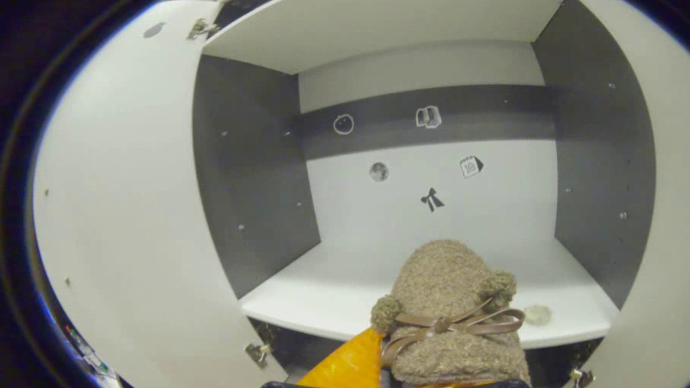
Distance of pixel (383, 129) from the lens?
~45.0 cm
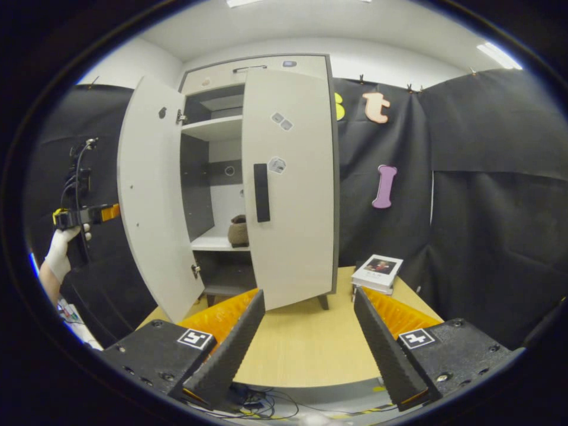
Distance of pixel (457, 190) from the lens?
~73.9 cm
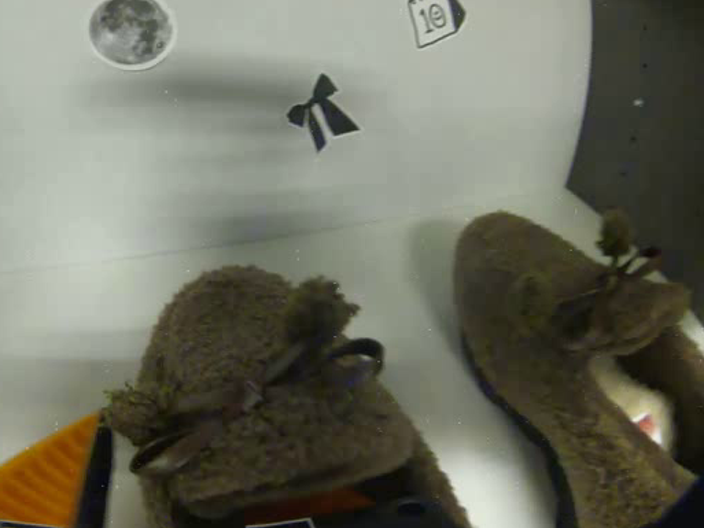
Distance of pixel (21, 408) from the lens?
~16.1 cm
